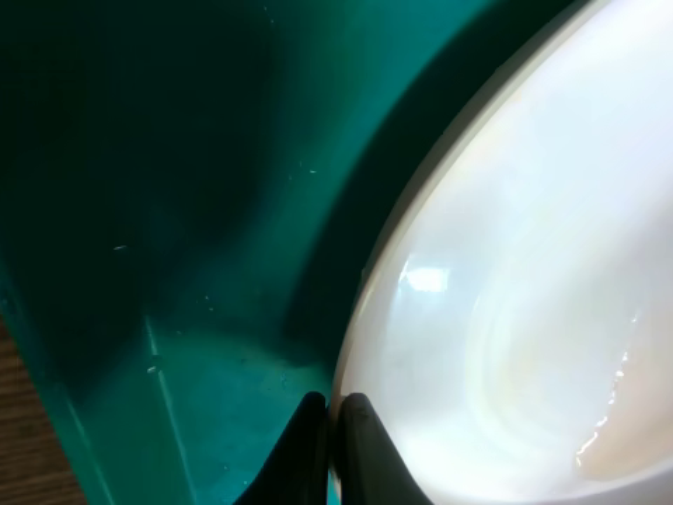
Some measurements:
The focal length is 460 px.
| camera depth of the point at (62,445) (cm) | 10 |
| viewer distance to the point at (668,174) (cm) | 9 |
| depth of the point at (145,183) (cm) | 8 |
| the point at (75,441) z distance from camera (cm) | 10 |
